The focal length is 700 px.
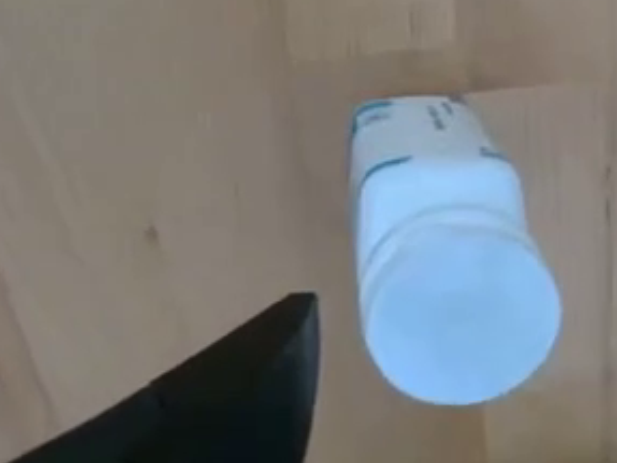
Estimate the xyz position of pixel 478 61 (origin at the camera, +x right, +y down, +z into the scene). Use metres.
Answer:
(0.048, -0.048, 0.192)

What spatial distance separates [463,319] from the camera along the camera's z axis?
0.132 metres

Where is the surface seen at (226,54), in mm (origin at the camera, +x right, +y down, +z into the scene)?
(-21, -48, 195)

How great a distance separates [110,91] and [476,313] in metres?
0.122

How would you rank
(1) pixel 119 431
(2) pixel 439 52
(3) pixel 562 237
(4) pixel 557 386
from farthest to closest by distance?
(4) pixel 557 386 > (3) pixel 562 237 > (2) pixel 439 52 > (1) pixel 119 431

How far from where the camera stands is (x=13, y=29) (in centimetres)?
19.4

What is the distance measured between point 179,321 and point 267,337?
149 mm

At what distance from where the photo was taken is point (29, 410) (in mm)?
248

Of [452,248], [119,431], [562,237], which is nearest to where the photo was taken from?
[119,431]

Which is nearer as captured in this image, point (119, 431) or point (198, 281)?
point (119, 431)

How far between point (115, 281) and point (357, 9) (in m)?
0.110

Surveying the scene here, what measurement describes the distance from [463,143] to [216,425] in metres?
0.108

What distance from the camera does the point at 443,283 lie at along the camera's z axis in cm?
13.0

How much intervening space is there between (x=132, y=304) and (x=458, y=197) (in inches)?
4.96

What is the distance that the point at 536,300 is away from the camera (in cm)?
12.9

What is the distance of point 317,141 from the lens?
20.5cm

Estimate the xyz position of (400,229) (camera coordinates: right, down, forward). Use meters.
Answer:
(0.019, 0.000, 0.137)

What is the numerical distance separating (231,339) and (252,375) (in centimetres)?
1.1

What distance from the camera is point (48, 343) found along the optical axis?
0.777 feet

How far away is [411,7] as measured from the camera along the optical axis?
18.7 cm

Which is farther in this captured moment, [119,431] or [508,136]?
[508,136]

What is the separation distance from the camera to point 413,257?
0.129 metres

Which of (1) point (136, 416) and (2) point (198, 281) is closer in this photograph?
(1) point (136, 416)
